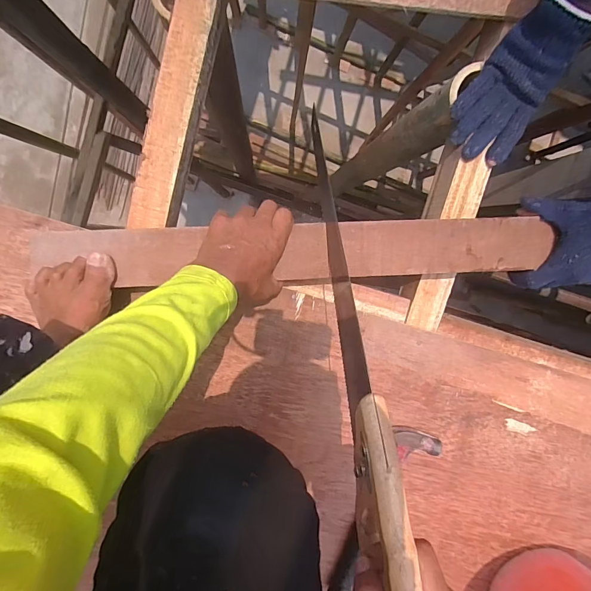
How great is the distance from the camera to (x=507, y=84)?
455 millimetres

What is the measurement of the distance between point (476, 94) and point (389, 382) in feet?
1.284

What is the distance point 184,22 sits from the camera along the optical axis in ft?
1.493

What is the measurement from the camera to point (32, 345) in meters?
0.314

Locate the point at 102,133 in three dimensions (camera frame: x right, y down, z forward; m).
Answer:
(-0.908, -0.762, 1.753)

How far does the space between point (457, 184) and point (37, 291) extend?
1.735ft

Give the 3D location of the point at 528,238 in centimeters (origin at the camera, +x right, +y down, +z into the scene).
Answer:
(29.4, -7.2, 47.2)

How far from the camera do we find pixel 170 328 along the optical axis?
11.90 inches

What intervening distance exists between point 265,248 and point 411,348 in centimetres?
26.1

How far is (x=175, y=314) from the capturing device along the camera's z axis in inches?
12.17

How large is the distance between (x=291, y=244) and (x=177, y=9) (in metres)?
0.318

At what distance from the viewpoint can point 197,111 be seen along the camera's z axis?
19.53 inches

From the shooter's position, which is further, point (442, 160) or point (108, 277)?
point (442, 160)

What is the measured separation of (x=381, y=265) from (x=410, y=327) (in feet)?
0.381

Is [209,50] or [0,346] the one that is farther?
[209,50]

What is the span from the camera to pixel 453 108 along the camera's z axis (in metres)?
0.483

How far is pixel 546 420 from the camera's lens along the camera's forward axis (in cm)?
55.1

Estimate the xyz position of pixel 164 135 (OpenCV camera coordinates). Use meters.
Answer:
(-0.165, -0.202, 0.469)

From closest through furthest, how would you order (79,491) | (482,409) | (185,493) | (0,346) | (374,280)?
(79,491)
(185,493)
(0,346)
(482,409)
(374,280)

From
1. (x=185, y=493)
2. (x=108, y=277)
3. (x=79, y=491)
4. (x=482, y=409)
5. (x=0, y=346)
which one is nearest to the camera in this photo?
(x=79, y=491)

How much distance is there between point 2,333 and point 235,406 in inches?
11.49

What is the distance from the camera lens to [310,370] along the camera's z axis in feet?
1.688
